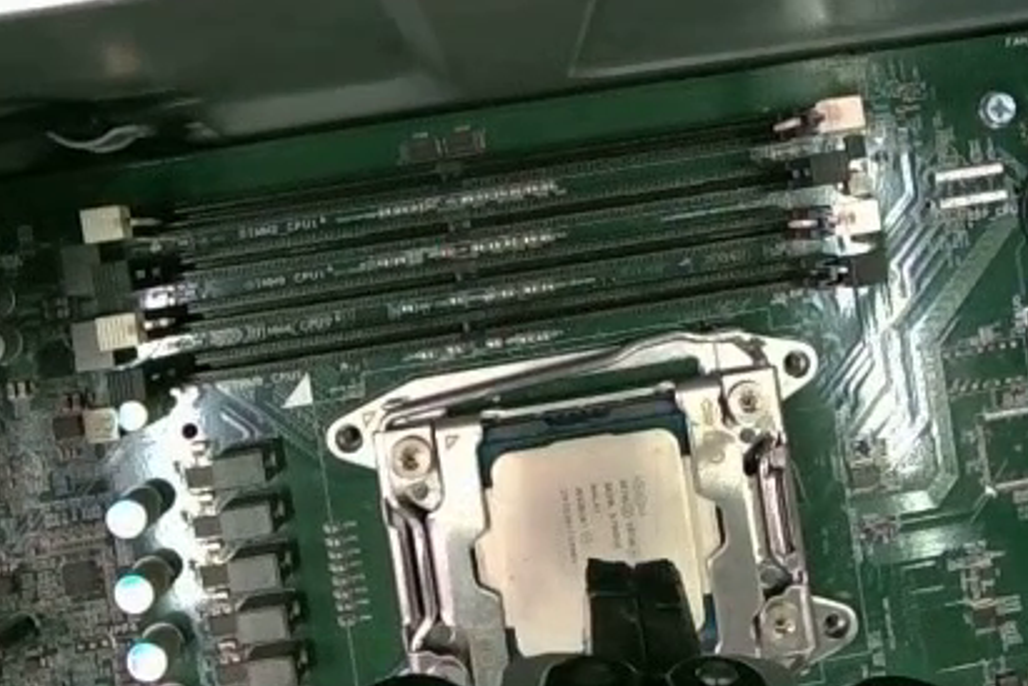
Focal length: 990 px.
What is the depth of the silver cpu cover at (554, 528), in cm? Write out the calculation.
Actual span ≈ 8.3 cm
Edges: (394, 554), (794, 491)
Span in pixels = √((794 - 394)² + (554 - 491)²) = 405 px
Depth = focal length × actual span / span in pixels = 990 × 8.3 / 405 = 20.3 cm
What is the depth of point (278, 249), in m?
0.202
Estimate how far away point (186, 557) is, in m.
0.202
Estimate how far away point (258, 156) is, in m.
0.204
